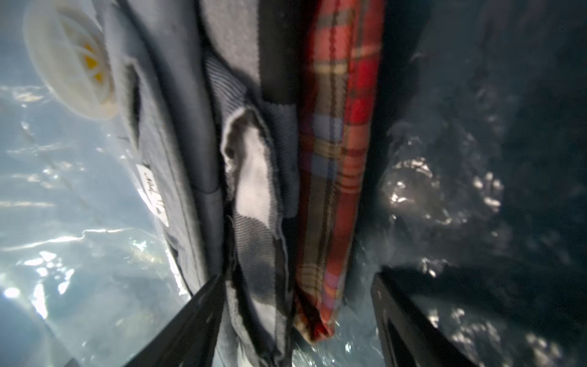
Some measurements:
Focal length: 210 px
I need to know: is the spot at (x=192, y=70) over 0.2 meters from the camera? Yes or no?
No
